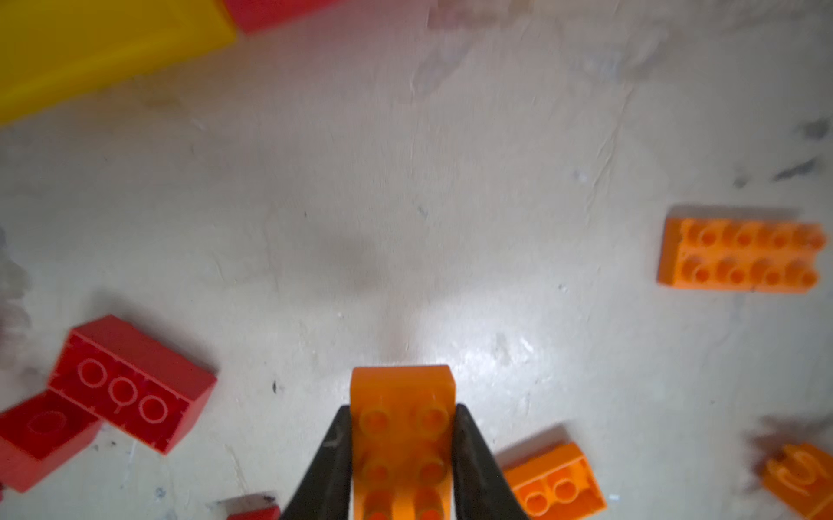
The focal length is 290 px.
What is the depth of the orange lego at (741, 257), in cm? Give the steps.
Physical size ≈ 3.0 cm
Opposite edges: (740, 290), (743, 221)
Apparent size = √((743 − 740)² + (290 − 221)²) = 69 px
Distance = focal length × physical size ÷ apparent size = 290 × 3.0 ÷ 69 = 12.6 cm
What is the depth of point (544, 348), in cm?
15.4
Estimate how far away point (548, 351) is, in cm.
15.4
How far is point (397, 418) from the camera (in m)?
0.084
